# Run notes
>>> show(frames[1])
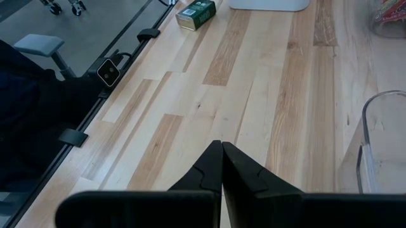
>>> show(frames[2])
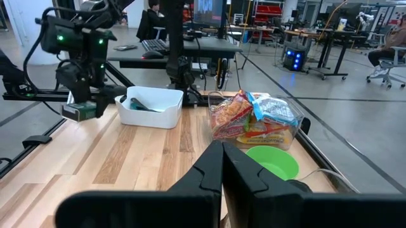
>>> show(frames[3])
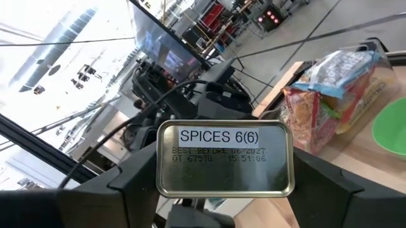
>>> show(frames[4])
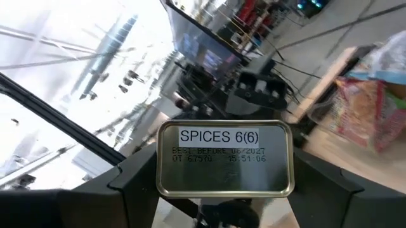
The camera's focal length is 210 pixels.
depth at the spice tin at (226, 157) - 8.7 centimetres
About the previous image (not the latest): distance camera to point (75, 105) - 380.8 centimetres
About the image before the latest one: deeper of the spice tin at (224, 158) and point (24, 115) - point (24, 115)
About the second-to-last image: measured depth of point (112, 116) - 418.7 centimetres
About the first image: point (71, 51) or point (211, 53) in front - point (211, 53)
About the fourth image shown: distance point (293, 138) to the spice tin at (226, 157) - 60.9 centimetres
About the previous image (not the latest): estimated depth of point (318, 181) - 7.1 centimetres
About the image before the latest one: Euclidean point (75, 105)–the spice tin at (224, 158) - 441.8 centimetres
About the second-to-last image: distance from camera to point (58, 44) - 310.2 centimetres
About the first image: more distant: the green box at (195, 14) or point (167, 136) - the green box at (195, 14)
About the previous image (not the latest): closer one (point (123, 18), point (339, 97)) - point (339, 97)
